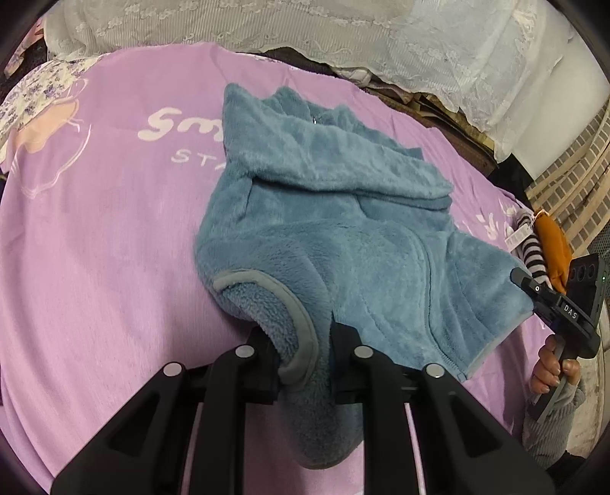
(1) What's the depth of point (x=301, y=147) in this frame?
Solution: ~24.1 cm
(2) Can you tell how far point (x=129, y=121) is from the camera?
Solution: ~19.4 cm
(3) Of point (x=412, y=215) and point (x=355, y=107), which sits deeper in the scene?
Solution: point (x=355, y=107)
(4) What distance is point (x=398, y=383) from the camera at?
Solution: ~6.1 cm
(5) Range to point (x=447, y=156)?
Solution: ~42.9 cm
